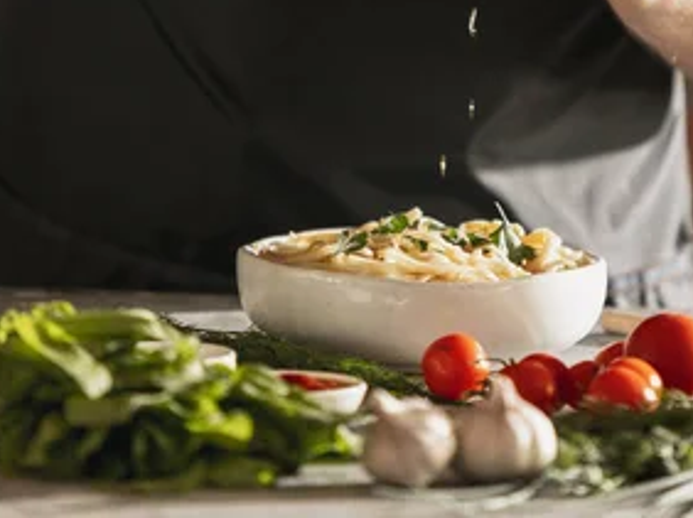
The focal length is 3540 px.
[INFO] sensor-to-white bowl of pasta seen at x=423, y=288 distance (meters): 1.55
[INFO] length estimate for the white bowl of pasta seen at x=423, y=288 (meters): 0.16
